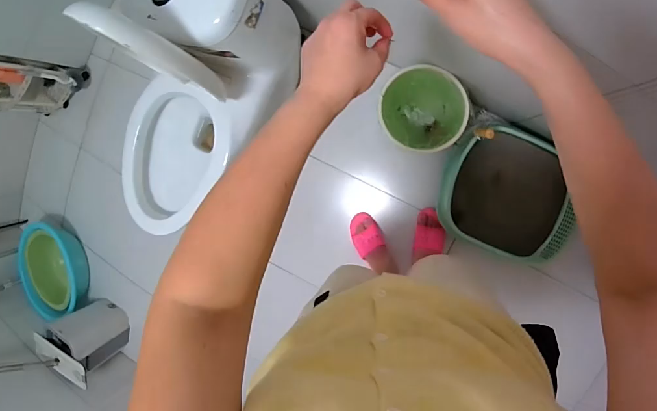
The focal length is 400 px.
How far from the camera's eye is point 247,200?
0.296 meters

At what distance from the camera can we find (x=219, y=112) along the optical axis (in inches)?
39.67

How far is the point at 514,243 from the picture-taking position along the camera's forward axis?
114.2 centimetres

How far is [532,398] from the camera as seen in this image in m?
0.216

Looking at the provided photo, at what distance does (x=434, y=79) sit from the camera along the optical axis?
0.982 metres

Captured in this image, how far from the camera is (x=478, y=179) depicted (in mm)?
1200

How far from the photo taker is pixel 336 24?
0.343 meters

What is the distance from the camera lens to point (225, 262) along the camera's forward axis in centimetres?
28.3

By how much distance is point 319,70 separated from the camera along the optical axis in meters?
0.343
